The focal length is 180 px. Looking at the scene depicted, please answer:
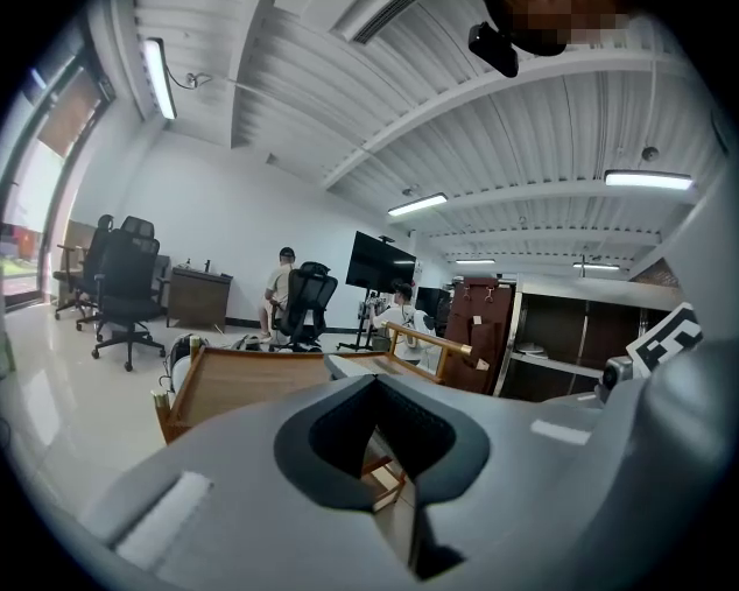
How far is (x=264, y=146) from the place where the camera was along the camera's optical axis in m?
2.004

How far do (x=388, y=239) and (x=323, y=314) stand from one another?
4.841 feet

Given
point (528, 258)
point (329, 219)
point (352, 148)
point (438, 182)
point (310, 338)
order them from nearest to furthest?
1. point (310, 338)
2. point (352, 148)
3. point (438, 182)
4. point (329, 219)
5. point (528, 258)

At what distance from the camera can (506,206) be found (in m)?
2.440

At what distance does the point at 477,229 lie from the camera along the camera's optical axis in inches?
139.88

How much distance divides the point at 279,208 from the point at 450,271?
16.921 feet

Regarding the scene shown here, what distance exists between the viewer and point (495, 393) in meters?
0.538

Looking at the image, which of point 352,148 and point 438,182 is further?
point 438,182

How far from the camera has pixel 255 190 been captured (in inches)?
87.61

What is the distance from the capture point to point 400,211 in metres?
2.870

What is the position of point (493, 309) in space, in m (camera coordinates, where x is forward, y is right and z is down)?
(0.627, 0.506, 0.059)

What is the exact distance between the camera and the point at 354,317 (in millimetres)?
3734

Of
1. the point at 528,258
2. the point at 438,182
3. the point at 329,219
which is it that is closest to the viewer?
the point at 438,182

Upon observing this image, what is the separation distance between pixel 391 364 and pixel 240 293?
2.679 m

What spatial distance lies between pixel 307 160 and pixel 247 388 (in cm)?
327.8

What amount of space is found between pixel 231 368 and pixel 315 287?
143.1 centimetres

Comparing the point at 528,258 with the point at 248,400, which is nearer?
the point at 248,400

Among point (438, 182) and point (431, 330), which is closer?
point (431, 330)

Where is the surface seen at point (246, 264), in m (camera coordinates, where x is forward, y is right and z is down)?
(2.324, -1.867, -0.474)

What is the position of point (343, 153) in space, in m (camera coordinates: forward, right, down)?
(2.165, -0.393, -2.122)

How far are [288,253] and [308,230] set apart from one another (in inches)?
41.09

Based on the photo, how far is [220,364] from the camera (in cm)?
32.4

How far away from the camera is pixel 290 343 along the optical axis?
70.89 inches
